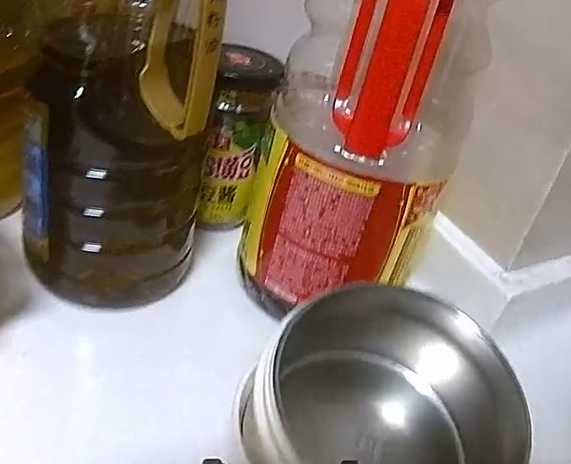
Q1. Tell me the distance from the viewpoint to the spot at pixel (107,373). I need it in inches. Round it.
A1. ~13 inches.

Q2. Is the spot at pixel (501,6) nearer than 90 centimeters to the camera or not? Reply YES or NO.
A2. YES.

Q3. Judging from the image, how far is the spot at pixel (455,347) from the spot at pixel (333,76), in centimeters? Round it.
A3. ~15 centimeters.

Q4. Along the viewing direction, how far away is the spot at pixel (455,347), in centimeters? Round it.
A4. ~27 centimeters.

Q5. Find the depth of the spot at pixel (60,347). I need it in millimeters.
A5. ~334 millimeters.

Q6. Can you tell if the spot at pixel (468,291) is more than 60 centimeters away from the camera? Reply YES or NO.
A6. NO.

